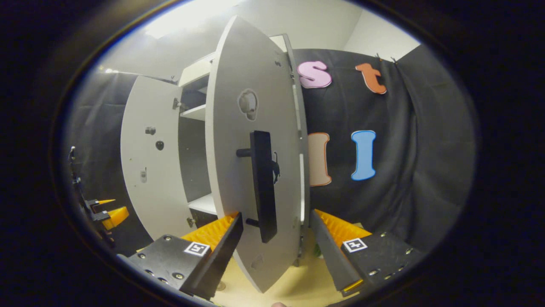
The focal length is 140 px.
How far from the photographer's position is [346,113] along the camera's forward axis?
61.6 cm

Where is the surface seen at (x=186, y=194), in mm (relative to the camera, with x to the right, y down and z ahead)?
(-390, 194, 509)

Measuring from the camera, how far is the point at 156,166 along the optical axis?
36.1cm

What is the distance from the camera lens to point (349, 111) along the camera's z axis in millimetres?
611

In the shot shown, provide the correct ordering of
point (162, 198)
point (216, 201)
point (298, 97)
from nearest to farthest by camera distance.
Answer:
point (216, 201) < point (298, 97) < point (162, 198)

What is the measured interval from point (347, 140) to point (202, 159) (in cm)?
76.4

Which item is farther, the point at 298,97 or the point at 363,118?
the point at 363,118

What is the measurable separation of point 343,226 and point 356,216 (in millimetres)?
811

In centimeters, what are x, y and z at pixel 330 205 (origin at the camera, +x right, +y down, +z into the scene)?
(33.1, 31.7, 69.7)

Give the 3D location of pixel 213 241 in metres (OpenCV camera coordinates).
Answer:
(-0.047, 0.076, 0.081)

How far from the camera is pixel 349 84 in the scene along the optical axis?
0.584 meters

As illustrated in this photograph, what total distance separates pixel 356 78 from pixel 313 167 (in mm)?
666

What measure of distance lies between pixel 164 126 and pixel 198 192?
0.392m

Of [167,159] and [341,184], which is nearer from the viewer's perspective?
[167,159]

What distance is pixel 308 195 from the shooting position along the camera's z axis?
0.334 m

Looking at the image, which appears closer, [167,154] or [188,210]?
[167,154]

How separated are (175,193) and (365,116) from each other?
1.012m

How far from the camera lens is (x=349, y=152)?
0.638m

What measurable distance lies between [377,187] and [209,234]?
86.6 centimetres

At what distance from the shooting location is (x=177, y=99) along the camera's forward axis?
17.36 inches

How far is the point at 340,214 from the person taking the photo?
27.11 inches

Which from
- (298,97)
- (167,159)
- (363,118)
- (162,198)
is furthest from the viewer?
(363,118)

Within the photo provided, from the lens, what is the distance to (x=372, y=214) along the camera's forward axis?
0.637 metres
